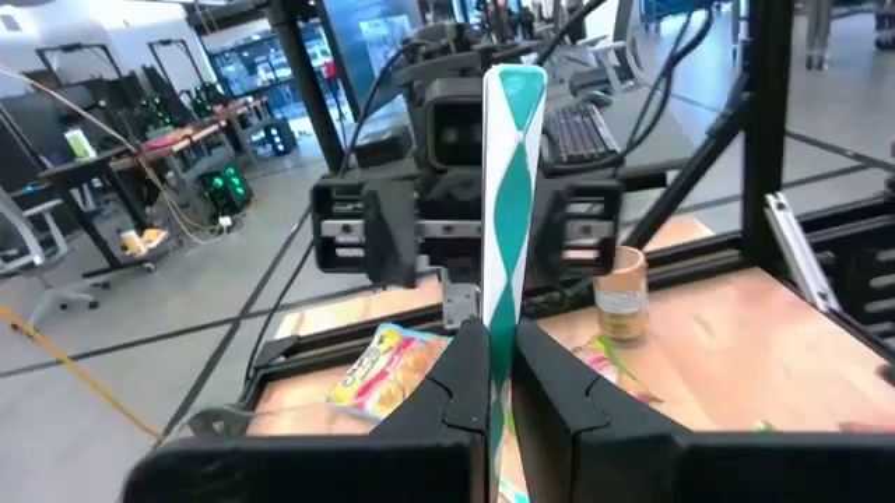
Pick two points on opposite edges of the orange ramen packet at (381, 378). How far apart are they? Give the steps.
True span ~ 13.5 cm
Opposite edges: (356, 413), (417, 331)
Apparent span = sqrt((417 - 356)**2 + (413 - 331)**2) = 102 px
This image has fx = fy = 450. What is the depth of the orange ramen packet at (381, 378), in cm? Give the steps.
Distance = focal length * true span / apparent span = 450 * 13.5 / 102 = 59.6 cm
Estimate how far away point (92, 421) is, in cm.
212.0
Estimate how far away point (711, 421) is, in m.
0.431
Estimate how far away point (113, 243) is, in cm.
367.4
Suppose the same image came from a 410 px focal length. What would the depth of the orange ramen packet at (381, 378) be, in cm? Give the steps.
Distance = focal length * true span / apparent span = 410 * 13.5 / 102 = 54.3 cm
